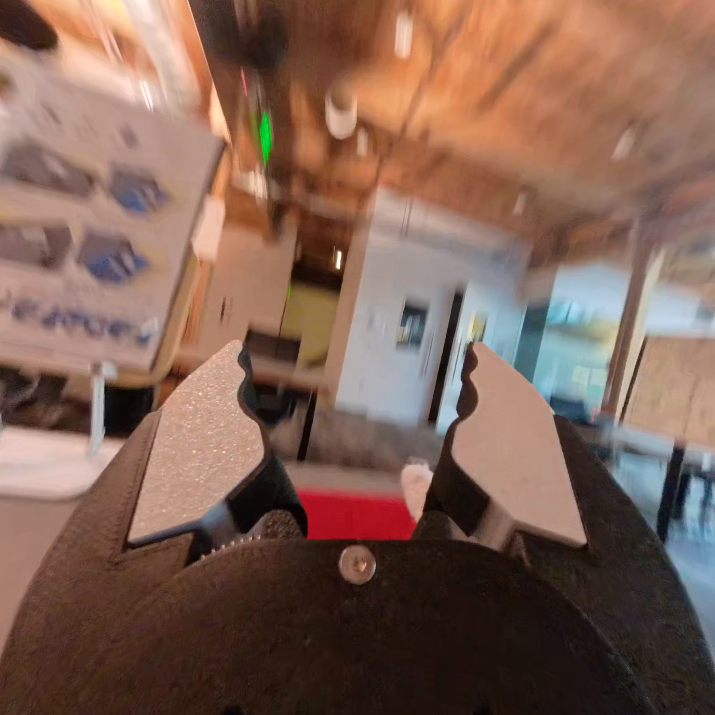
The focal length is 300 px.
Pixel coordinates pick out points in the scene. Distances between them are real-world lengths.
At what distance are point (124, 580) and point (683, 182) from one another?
16.759 feet

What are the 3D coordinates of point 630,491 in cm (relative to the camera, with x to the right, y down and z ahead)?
(309.7, 151.6, 340.6)

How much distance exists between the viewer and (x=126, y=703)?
0.121ft

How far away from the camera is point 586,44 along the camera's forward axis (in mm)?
2188

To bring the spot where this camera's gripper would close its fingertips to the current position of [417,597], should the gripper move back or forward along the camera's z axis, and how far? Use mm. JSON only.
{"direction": "back", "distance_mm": 98}

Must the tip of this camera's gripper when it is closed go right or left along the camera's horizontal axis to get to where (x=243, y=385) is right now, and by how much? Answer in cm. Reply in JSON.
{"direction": "left", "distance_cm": 3.6}

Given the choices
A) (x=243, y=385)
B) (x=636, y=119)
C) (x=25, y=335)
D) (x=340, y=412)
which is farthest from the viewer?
(x=340, y=412)

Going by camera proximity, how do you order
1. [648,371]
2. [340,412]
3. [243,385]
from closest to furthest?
[243,385] → [648,371] → [340,412]

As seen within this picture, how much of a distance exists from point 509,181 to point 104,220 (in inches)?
180.81

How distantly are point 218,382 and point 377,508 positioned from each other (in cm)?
29.8

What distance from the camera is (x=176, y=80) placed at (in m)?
2.253

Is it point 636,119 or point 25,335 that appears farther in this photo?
point 636,119

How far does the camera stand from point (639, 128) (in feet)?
9.029

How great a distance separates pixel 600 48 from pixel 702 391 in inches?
111.76

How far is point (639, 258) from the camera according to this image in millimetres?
3651

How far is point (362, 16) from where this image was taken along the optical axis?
232.3cm

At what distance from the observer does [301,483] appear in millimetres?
551

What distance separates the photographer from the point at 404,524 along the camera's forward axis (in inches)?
13.44

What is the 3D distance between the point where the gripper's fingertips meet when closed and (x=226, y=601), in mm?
111

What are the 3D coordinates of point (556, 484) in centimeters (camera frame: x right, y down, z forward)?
(4.5, 2.8, 6.7)

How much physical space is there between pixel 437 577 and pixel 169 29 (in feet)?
10.119

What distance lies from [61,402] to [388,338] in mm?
3916

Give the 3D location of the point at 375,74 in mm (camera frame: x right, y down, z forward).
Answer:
(164, -2567, 2719)

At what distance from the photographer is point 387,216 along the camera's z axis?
4776mm

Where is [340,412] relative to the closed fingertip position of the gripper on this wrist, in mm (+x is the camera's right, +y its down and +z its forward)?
(-255, 855, 4478)

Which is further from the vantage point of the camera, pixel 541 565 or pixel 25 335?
pixel 25 335

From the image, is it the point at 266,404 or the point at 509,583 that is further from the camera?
the point at 266,404
